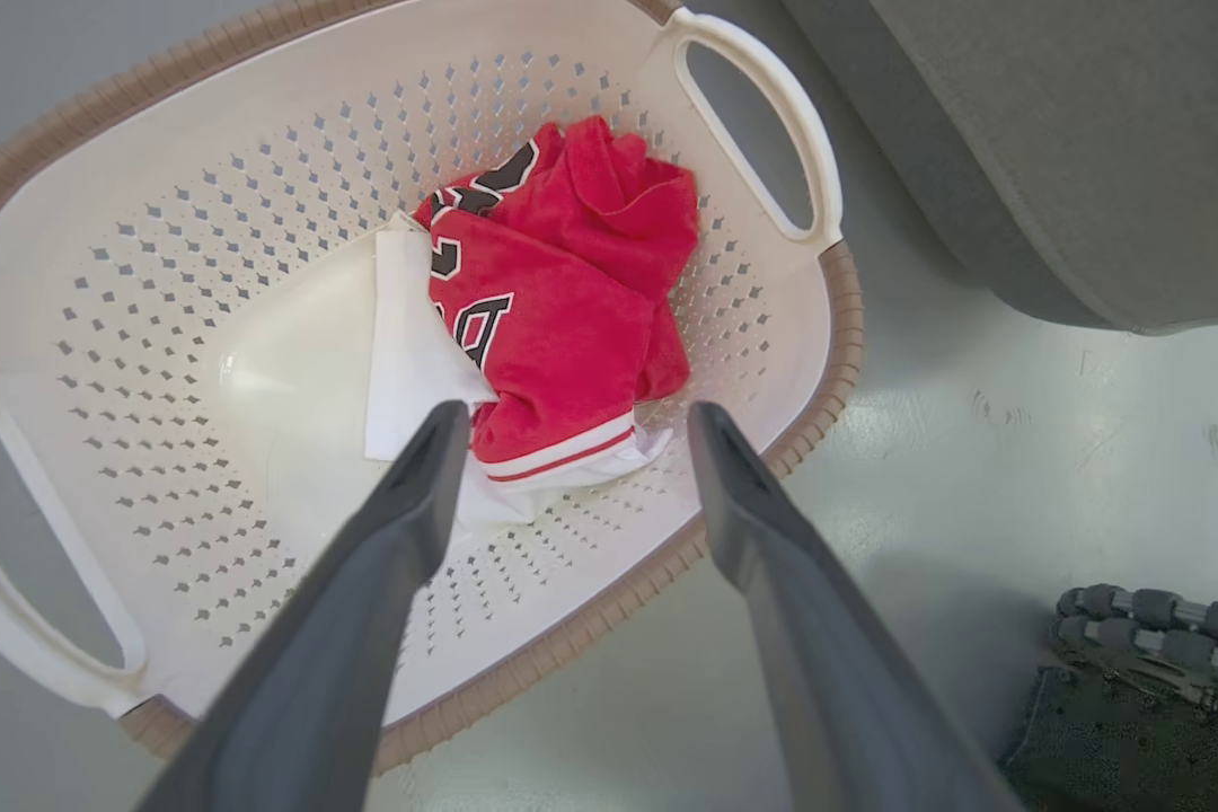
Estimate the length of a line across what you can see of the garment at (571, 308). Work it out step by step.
Physical size ~ 16.9 cm
Opposite edges: (542, 127), (595, 458)
Size in the image = sqrt((595 - 542)**2 + (458 - 127)**2) = 335 px
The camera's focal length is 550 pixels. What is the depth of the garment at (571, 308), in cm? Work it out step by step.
Distance = focal length * physical size / size in the image = 550 * 16.9 / 335 = 27.7 cm
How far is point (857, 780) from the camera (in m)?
0.050
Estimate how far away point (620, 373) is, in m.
0.266
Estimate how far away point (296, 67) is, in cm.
19.1
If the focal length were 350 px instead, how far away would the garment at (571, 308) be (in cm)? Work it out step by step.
Distance = focal length * physical size / size in the image = 350 * 16.9 / 335 = 17.7 cm
